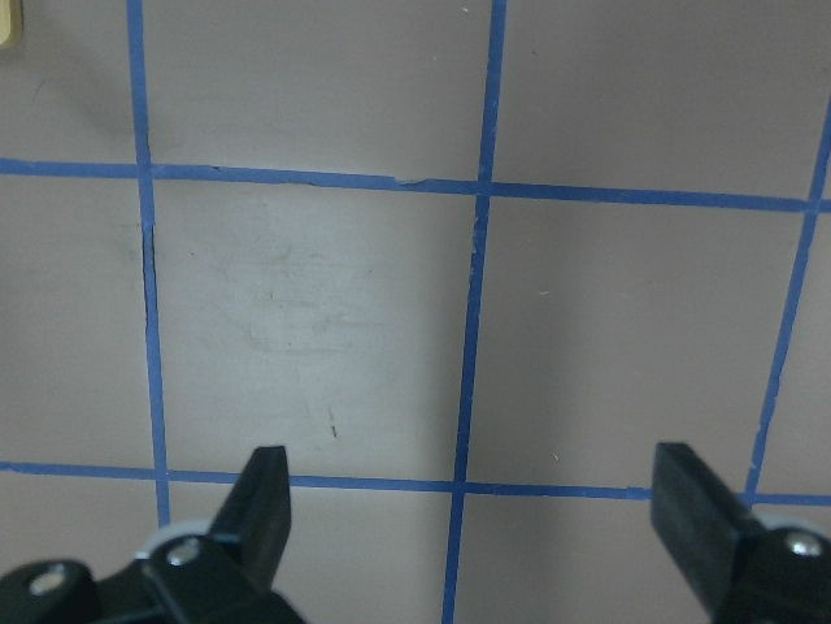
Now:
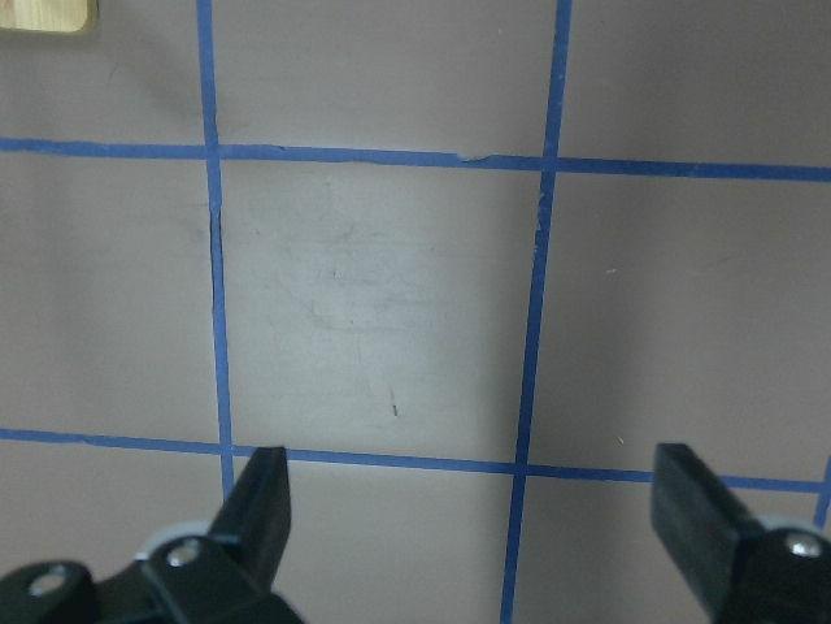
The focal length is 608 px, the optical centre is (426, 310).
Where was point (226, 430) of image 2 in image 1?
[161, 455]
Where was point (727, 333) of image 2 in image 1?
[656, 352]
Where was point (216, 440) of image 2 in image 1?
[150, 465]
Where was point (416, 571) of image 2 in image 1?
[356, 592]
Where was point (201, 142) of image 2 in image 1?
[133, 161]
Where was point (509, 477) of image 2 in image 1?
[448, 495]
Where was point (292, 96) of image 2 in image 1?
[227, 117]
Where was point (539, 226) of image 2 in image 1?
[475, 249]
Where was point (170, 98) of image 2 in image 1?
[100, 116]
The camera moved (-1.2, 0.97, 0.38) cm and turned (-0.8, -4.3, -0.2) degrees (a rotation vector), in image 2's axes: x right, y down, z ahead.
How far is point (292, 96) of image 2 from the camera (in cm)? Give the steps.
In image 1: (227, 117)
Lens distortion: small
With the camera's turn undone = (227, 117) rotated by (0.8, 4.3, 0.2) degrees = (276, 111)
Shift in x = 276 - 292 = -16 px
Pixels from centre = 276 - 426 = -150 px
Depth = (focal length × move right - pixels from centre × move ahead) / shift = (608 × (-1.2) - (-150) × 0.38) / (-16) = (-729.6 - (-57)) / (-16) = -672.6 / (-16) = 42.0 cm
